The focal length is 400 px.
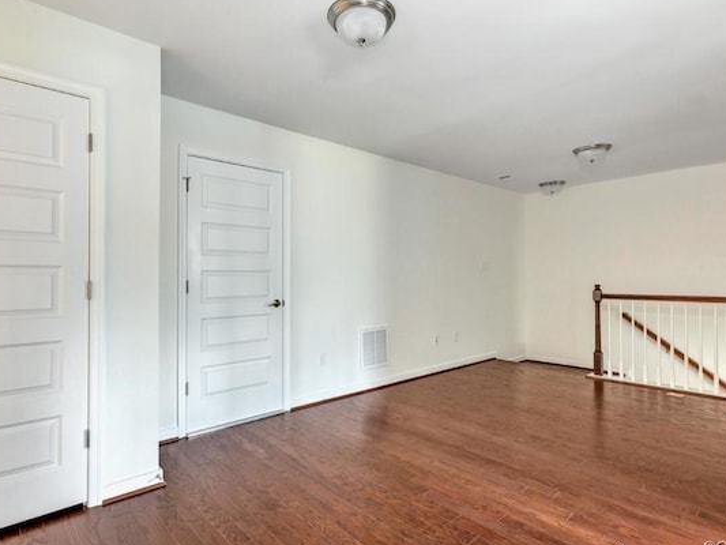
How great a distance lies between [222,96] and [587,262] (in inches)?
206

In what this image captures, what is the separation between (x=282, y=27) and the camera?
2.08m

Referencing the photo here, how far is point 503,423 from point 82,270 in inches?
125

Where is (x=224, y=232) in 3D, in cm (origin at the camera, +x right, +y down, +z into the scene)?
(-112, -32, 316)

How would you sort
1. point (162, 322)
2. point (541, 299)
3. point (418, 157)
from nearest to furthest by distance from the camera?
point (162, 322)
point (418, 157)
point (541, 299)

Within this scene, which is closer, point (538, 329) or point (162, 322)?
point (162, 322)

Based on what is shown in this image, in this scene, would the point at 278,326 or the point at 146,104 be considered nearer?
the point at 146,104

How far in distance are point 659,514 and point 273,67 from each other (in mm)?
3272

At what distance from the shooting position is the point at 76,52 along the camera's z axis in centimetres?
202

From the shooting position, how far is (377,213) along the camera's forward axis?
4355mm

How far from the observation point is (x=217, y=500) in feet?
6.96

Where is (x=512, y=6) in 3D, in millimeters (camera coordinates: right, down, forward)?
(716, -1276, 1922)

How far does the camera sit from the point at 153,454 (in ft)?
7.36

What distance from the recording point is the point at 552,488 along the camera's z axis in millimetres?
2277

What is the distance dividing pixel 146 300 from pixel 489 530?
2.14 metres

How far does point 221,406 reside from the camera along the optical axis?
10.3ft

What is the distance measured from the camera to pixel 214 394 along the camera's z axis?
3093 millimetres

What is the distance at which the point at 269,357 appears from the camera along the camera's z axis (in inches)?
135

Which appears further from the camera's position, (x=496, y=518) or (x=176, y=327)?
(x=176, y=327)

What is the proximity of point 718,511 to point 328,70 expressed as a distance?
3248mm

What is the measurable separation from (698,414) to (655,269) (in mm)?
2243

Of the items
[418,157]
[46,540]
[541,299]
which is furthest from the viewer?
[541,299]

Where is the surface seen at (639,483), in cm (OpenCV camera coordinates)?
(160, 122, 234)
